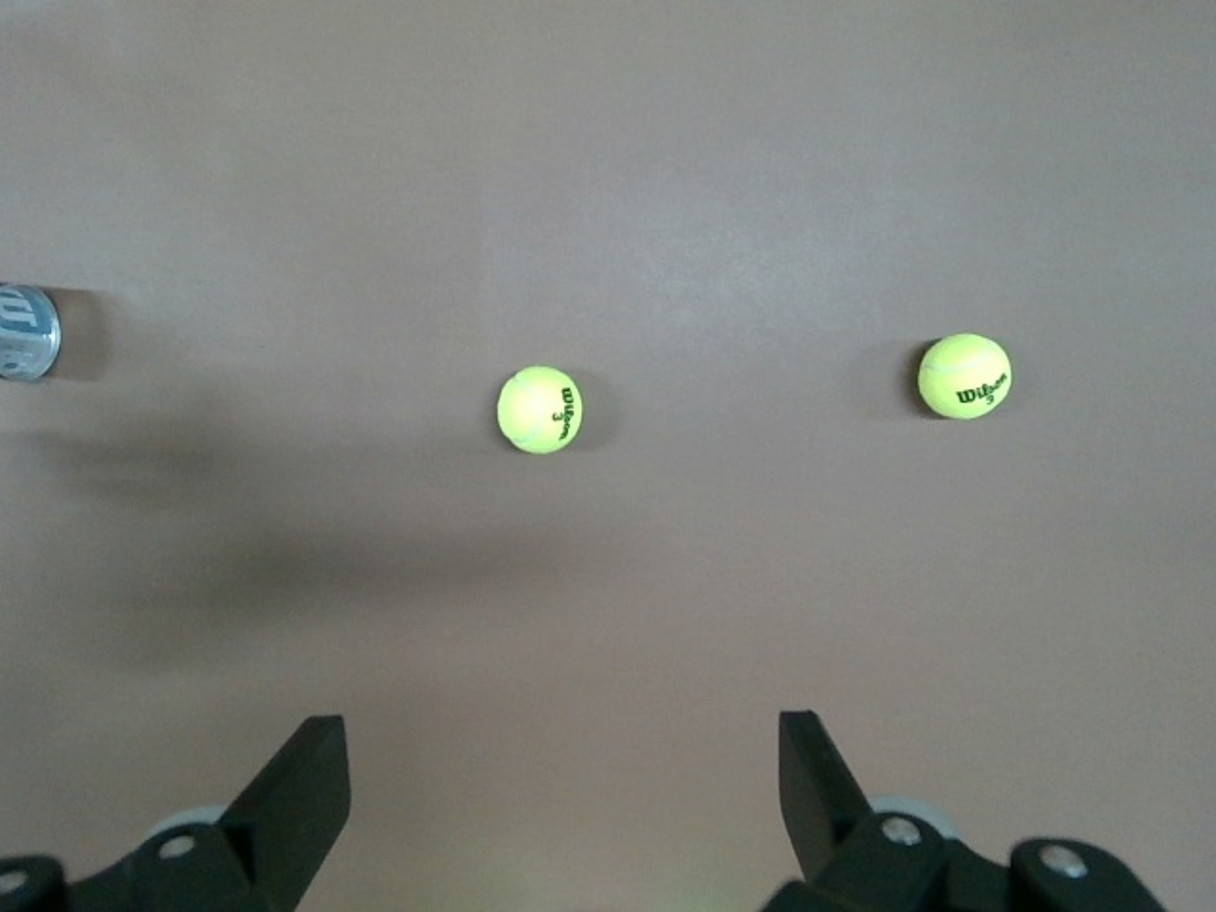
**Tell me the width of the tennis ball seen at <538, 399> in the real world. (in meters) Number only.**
0.064

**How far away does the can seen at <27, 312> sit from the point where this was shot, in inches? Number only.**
22.1

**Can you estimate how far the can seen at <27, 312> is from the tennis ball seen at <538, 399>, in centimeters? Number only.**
40.1

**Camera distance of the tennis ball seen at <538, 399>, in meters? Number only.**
0.557

